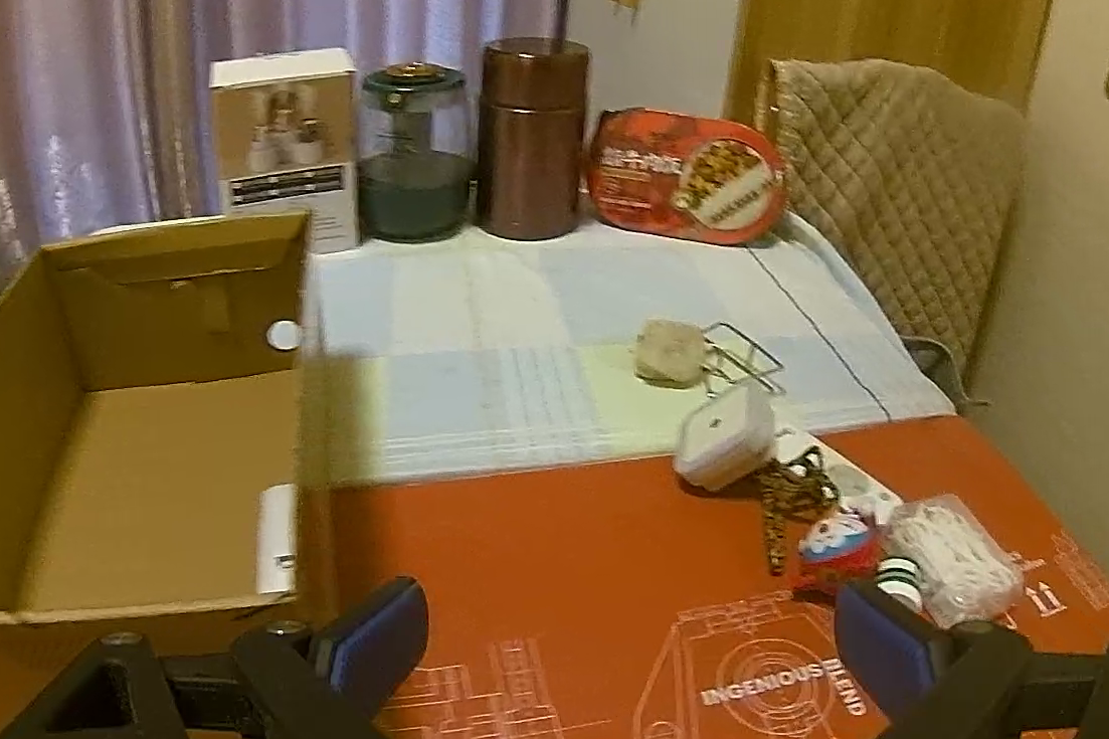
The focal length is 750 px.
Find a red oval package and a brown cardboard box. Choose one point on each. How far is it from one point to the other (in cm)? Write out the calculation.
Red oval package: pixel (666, 172), depth ≈ 75.3 cm
Brown cardboard box: pixel (108, 463), depth ≈ 41.7 cm
Gap across the image ≈ 47.9 cm
Depth gap = 75.3 − 41.7 = 33.6 cm
Total distance = √(gap across the image² + depth gap²) = √(47.9² + 33.6²) = 58.5 cm
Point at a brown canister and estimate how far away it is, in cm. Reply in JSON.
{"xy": [532, 90], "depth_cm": 66.1}
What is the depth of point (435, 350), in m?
0.57
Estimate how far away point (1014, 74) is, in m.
0.93
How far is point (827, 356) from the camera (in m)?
0.63
